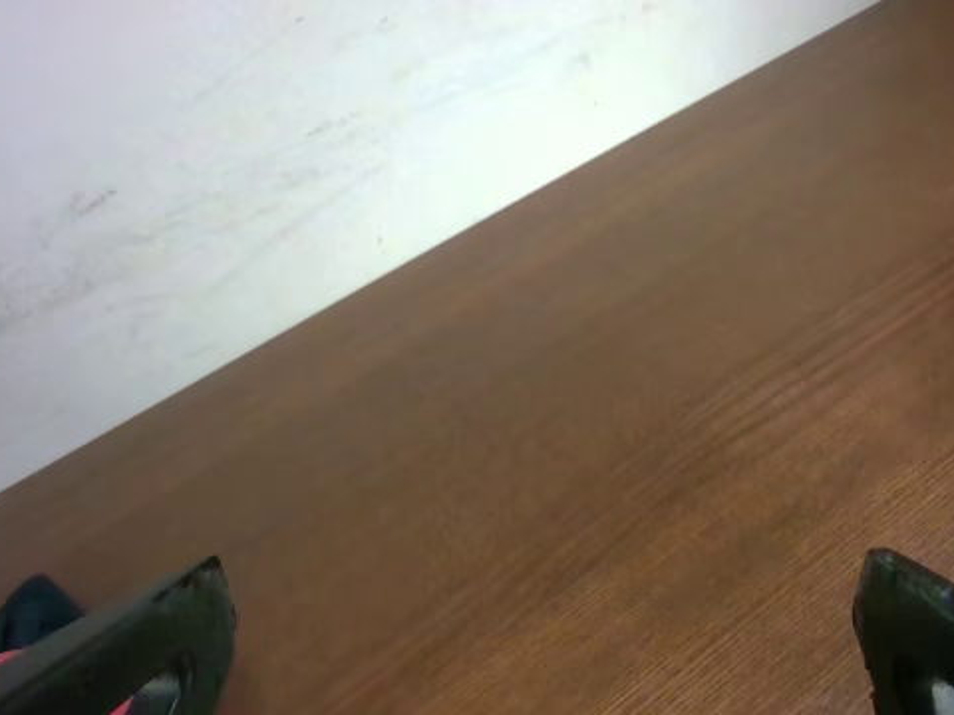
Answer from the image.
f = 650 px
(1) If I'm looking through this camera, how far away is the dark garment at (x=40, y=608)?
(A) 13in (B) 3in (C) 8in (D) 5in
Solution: A
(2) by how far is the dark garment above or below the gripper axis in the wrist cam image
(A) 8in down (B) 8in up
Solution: A
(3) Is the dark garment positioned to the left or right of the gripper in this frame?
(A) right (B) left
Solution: B
